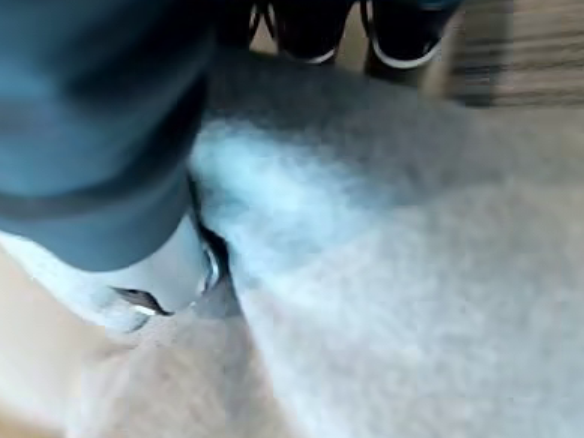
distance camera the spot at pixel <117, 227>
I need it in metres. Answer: 0.068 metres
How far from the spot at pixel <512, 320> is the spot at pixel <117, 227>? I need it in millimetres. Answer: 94 millimetres
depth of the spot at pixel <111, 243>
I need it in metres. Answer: 0.073 metres
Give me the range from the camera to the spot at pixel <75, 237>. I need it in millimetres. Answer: 68 millimetres
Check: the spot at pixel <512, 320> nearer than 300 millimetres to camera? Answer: Yes
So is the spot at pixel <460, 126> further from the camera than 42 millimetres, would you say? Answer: Yes
